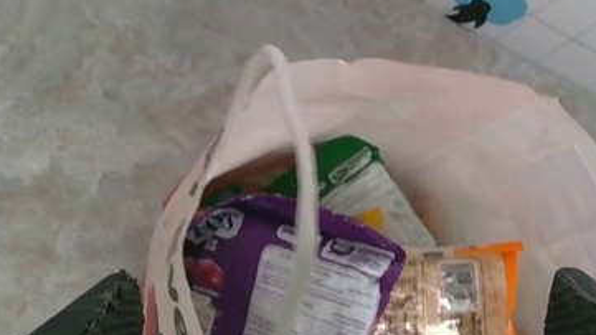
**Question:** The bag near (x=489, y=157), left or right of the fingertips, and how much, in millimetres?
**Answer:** Right 77 millimetres.

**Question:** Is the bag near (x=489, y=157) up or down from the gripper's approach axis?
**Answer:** Down.

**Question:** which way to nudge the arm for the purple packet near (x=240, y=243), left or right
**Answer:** Left.

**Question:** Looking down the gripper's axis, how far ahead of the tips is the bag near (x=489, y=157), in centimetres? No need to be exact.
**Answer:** 21 centimetres.

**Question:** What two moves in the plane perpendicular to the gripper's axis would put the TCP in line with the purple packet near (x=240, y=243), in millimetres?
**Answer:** Left 45 millimetres and down 126 millimetres.

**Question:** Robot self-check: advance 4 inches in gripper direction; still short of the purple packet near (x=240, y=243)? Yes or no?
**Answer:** Yes.

